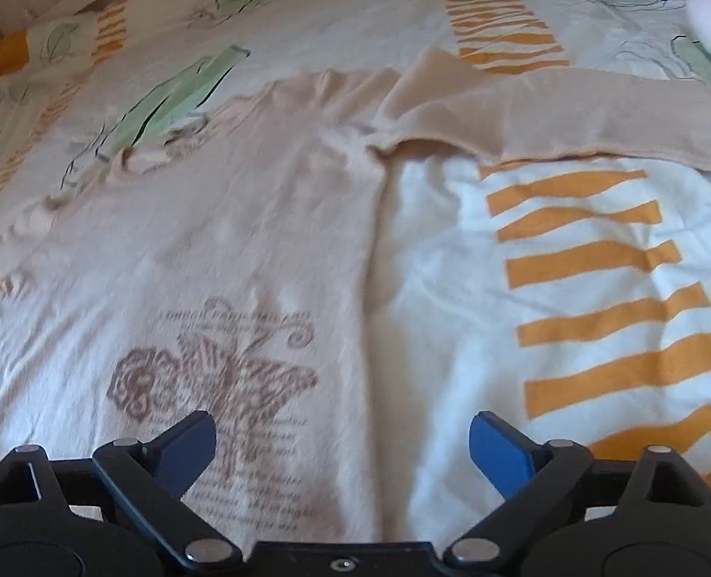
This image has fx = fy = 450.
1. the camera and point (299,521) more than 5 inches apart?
yes
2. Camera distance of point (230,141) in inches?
14.8
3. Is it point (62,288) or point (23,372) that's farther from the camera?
point (62,288)
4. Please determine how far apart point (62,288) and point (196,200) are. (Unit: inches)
5.6
